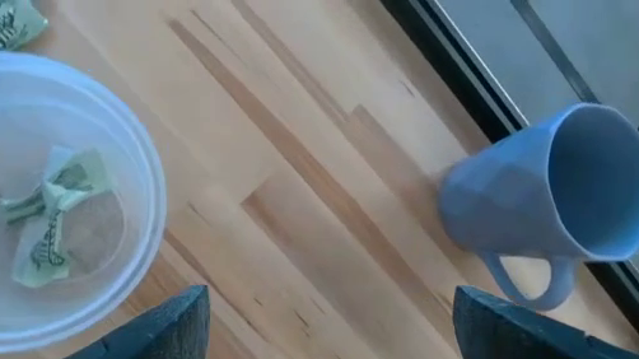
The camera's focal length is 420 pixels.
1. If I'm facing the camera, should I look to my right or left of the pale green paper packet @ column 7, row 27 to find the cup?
Left
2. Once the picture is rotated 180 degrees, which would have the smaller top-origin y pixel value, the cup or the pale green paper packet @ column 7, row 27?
The cup
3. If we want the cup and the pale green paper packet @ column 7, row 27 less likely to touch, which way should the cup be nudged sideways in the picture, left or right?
Right
